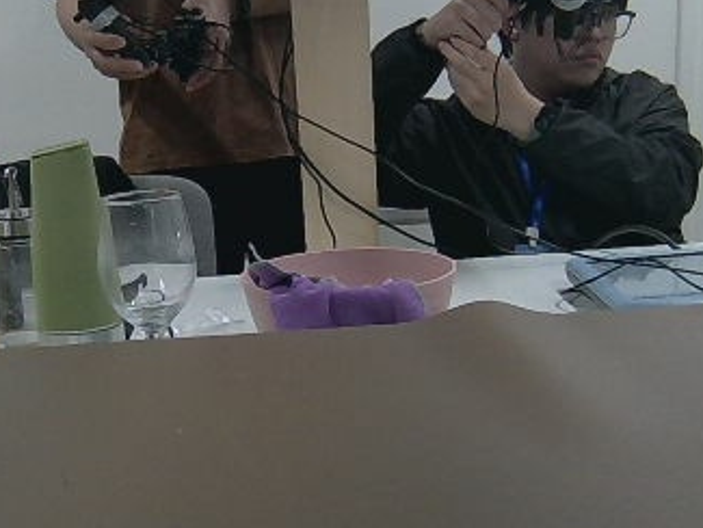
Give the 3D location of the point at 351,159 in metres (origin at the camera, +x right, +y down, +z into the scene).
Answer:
(-0.001, -0.132, 1.282)

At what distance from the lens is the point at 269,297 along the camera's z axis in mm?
841

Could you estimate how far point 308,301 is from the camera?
81.9 cm

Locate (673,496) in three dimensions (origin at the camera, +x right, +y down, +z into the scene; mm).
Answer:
(134, 98, 432)

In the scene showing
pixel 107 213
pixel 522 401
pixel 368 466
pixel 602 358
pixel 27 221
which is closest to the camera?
pixel 368 466

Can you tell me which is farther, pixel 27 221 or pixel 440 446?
pixel 27 221

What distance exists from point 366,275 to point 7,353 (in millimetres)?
414

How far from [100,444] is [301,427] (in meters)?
0.105

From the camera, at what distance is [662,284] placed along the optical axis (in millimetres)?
1079

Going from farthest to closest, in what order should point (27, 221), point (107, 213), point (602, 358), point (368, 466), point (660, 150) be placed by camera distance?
point (660, 150), point (27, 221), point (107, 213), point (602, 358), point (368, 466)

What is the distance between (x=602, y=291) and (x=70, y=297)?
56.6 cm

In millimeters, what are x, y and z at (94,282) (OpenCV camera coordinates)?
(-208, 15, 800)

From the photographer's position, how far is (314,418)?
0.533 meters

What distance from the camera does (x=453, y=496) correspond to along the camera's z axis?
0.438 meters

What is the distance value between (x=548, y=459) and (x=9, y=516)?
247 mm

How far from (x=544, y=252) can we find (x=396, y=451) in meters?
0.976

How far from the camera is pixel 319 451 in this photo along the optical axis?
0.491 metres

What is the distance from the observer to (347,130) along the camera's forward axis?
1279 millimetres

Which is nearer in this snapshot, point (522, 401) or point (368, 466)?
point (368, 466)

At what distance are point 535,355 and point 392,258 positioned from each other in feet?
1.289

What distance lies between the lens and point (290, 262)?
1001 millimetres

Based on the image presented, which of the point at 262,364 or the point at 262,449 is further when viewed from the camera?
the point at 262,364

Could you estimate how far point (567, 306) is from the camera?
1.137 metres
